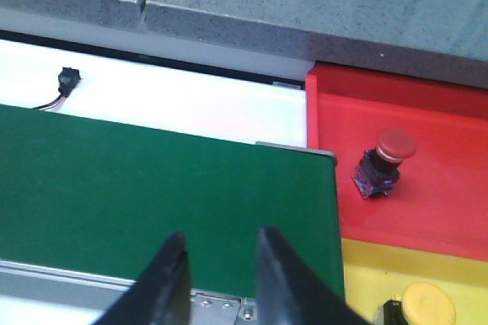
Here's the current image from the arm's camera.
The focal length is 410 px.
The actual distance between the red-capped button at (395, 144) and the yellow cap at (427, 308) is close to fifteen centimetres.
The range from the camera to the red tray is forty-three centimetres.
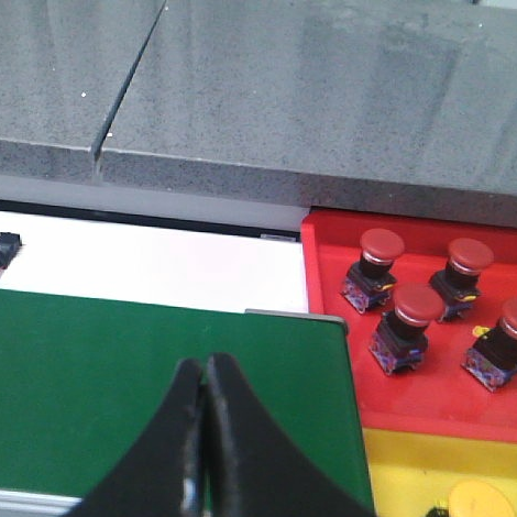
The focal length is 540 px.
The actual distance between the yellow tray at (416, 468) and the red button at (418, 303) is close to twelve centimetres.
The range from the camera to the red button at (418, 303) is forty-two centimetres.
